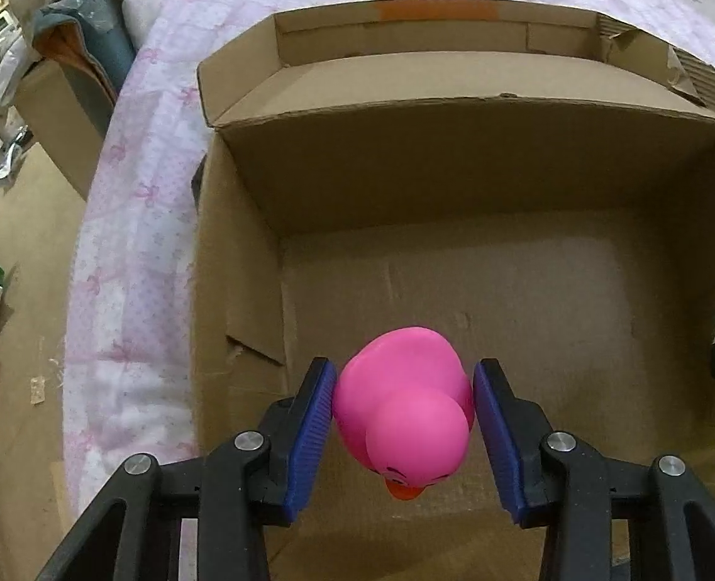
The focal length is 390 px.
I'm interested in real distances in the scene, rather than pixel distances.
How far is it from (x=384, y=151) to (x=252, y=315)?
0.308 ft

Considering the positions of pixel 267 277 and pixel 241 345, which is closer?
pixel 241 345

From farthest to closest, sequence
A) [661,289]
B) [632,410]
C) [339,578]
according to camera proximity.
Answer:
[661,289], [632,410], [339,578]

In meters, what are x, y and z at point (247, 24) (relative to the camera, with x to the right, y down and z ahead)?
(-0.144, -0.315, 0.376)

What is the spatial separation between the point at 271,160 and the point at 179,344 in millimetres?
148

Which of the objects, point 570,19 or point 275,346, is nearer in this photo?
point 275,346

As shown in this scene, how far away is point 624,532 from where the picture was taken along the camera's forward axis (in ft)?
0.324

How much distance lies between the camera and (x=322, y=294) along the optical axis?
223 millimetres

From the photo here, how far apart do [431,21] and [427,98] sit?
18.0cm

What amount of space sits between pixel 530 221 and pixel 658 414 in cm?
15.2

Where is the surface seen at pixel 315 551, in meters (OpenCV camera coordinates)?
(-0.023, 0.119, 0.147)

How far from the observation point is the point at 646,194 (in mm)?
202

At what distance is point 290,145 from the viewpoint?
0.503 feet

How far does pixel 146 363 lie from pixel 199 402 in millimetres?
152

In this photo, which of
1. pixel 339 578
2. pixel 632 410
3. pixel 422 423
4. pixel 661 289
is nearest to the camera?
pixel 422 423

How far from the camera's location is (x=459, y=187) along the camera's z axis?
0.638 feet

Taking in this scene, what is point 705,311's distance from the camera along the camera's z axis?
17.5 centimetres

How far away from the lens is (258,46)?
210 mm

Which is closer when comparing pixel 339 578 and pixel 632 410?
pixel 339 578

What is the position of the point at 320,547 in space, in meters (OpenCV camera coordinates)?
(-0.021, 0.120, 0.152)

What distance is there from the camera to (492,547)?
0.127 meters

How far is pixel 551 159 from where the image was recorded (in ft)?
0.561

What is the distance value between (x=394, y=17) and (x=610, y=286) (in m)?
0.255
